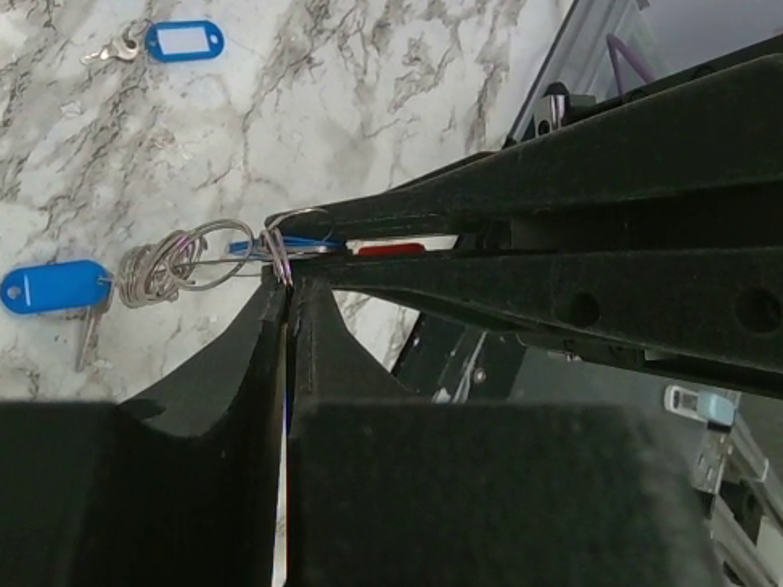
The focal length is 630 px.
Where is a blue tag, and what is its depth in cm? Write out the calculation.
Position in the image: (77, 283)
Opposite edges: (52, 264), (57, 309)
Size in pixels = sqrt((57 - 52)**2 + (309 - 264)**2) = 45 px
Physical size ~ 2.1 cm
Depth = focal length * physical size / size in pixels = 630 * 2.1 / 45 = 29.4 cm
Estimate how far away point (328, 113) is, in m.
0.423
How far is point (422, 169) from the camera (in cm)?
47.7
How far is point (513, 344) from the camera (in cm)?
53.6
